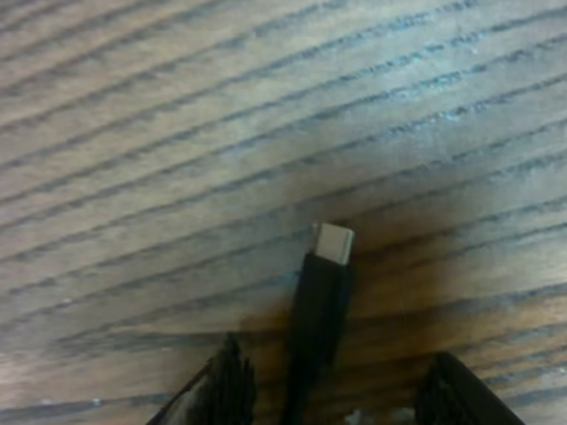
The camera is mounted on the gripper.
So is the point at (561, 148) further from the camera than 4 cm, would you say? Answer yes or no. Yes.
Find the depth of the point at (195, 333). Round it. 11 cm.
i need the depth for the point at (192, 13)
Round it. 11 cm.
I want to know how far the point at (513, 396) is from the camera. Round it. 9 cm.
Estimate the camera's range to the point at (480, 219). Round it. 9 cm.
